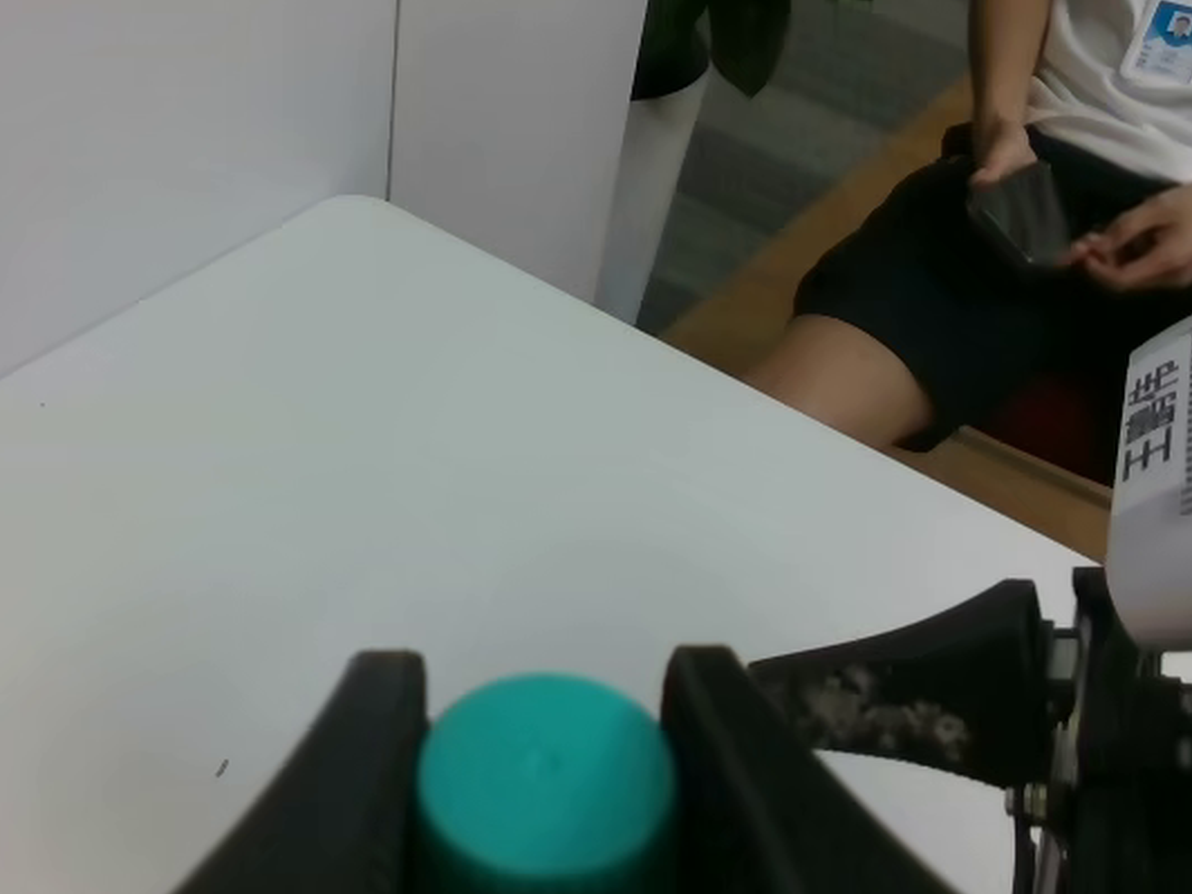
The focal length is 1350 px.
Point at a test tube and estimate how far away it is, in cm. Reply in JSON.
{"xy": [545, 801], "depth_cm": 9.9}
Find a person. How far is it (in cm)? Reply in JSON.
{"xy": [1121, 84], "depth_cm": 110.1}
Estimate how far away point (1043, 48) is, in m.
1.14
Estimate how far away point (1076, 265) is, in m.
1.04
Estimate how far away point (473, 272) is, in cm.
73.2
